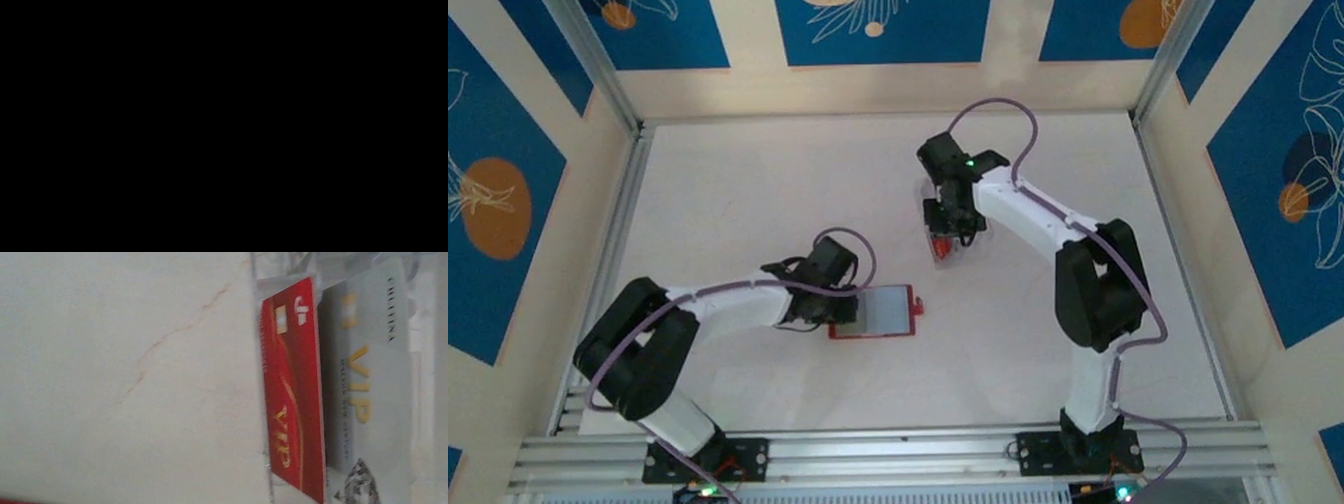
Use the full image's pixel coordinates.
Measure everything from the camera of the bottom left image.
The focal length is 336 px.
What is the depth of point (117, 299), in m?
0.176
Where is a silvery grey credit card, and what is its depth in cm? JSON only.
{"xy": [366, 391], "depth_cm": 11.7}
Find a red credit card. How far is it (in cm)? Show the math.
Location: (291, 391)
Endpoints: (286, 288), (297, 489)
Apparent size = sqrt((297 - 286)**2 + (489 - 288)**2) = 201 px
Real size ~ 8.8 cm
Depth = focal length * real size / apparent size = 336 * 8.8 / 201 = 14.7 cm
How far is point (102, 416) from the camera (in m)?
0.189
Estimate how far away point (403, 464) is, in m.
0.107
